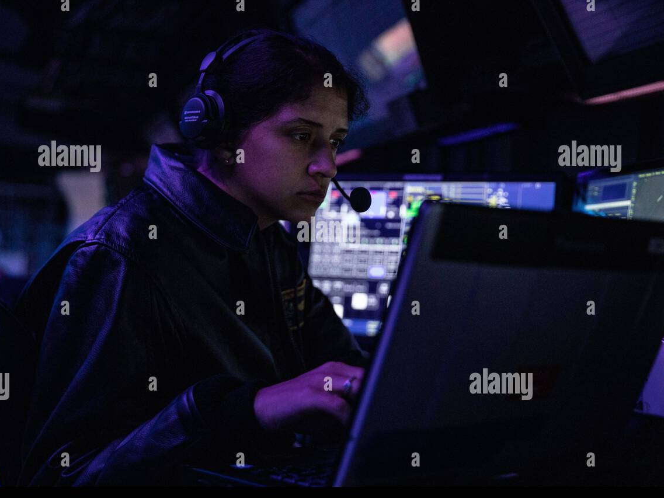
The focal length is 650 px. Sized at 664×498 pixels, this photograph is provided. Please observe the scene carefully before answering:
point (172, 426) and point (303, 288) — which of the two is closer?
point (172, 426)

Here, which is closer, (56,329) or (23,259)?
(56,329)

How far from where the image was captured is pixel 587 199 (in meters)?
1.36

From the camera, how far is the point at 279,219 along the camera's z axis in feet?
4.07

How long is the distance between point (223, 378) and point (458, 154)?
142 cm

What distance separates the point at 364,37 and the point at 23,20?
285 cm

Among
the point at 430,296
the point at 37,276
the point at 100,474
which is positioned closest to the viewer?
the point at 430,296

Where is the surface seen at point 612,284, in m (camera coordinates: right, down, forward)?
(0.28, 0.04, 0.65)

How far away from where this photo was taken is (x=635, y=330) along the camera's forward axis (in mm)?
695

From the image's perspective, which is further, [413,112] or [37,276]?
[413,112]

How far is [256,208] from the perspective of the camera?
1208 millimetres

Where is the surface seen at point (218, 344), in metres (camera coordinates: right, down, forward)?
(-0.18, 0.15, 1.04)

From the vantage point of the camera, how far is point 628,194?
1232mm

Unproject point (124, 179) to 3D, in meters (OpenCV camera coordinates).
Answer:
(-1.21, -0.41, 3.79)

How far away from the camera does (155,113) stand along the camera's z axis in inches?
204

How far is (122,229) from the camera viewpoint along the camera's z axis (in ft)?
3.22

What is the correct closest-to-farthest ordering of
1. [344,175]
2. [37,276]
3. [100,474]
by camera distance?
[100,474] → [37,276] → [344,175]

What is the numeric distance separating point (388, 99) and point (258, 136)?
1216 millimetres

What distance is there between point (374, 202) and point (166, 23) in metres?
2.43

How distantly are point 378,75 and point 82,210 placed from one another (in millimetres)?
5858

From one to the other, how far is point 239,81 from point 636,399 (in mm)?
834

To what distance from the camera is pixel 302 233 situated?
71.8 inches

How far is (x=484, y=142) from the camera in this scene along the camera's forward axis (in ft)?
6.40
